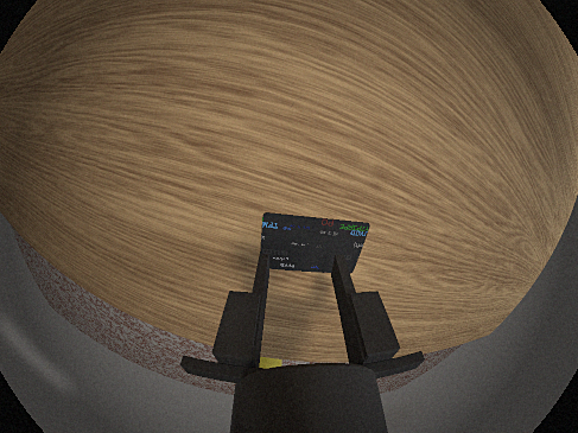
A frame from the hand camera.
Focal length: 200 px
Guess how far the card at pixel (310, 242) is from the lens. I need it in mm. 163mm
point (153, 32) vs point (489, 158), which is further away Point (489, 158)
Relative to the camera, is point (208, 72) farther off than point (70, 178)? No
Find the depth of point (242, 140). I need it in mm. 126mm
